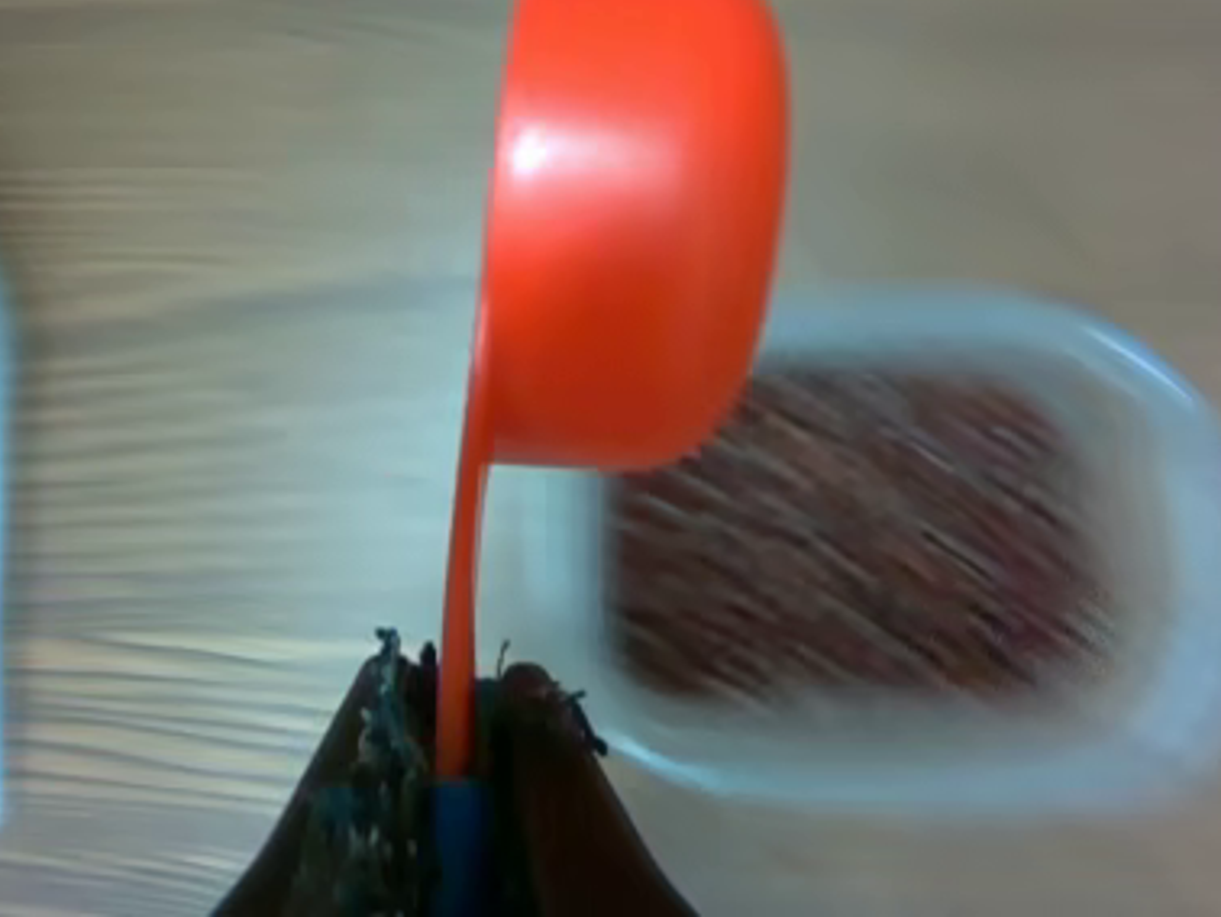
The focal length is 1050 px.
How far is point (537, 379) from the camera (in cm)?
10.9
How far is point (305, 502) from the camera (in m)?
0.339
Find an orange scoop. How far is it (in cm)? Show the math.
Location: (641, 146)
Edges: (477, 348), (739, 381)
Size in the image = √((739 − 477)² + (381 − 348)²) = 264 px
True size ≈ 2.8 cm
Depth = focal length × true size ÷ size in the image = 1050 × 2.8 ÷ 264 = 11.1 cm
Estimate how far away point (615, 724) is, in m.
0.322
